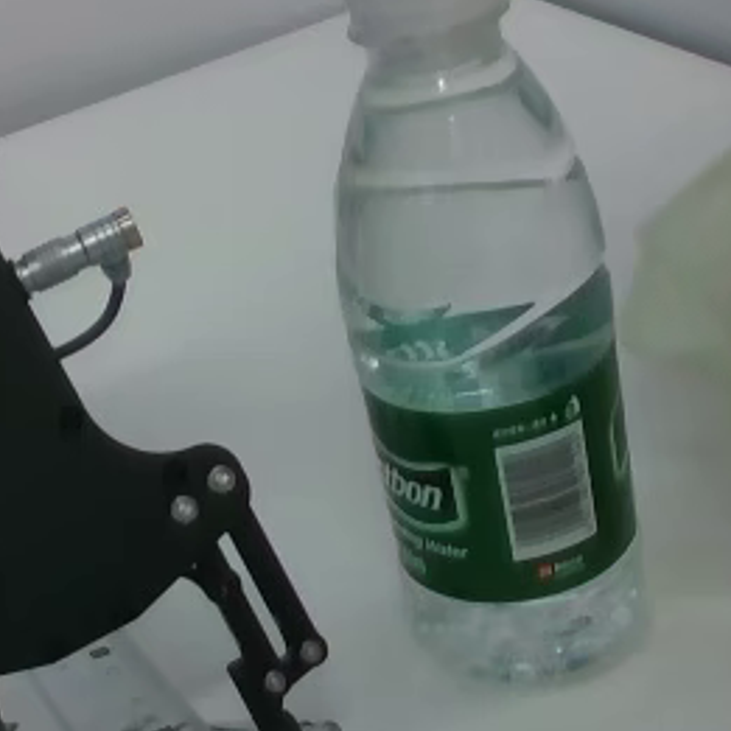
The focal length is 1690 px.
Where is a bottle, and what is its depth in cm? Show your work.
Location: (471, 236)
Endpoints: (346, 314), (606, 272)
Size in the image = √((606 - 346)² + (314 - 272)²) = 263 px
Physical size ≈ 5.7 cm
Depth = focal length · physical size / size in the image = 1690 · 5.7 / 263 = 36.6 cm
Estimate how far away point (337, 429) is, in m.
0.541
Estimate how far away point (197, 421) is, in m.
0.566
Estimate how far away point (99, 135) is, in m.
0.818
